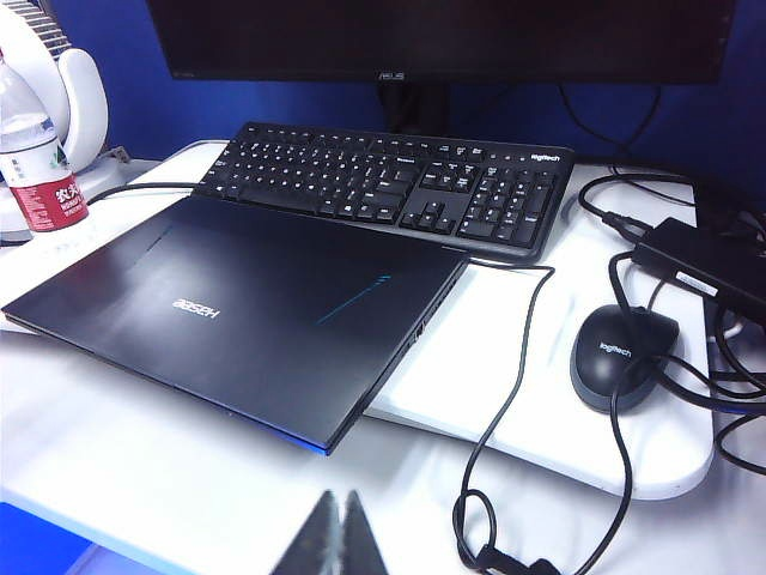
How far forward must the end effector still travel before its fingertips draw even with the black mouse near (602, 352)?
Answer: 23 centimeters
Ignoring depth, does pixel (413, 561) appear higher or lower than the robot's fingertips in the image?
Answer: lower
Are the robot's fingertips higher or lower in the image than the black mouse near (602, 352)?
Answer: lower
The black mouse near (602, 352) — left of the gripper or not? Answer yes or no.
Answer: no
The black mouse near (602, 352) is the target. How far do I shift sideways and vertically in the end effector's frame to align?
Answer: right 15 centimeters, then down 15 centimeters
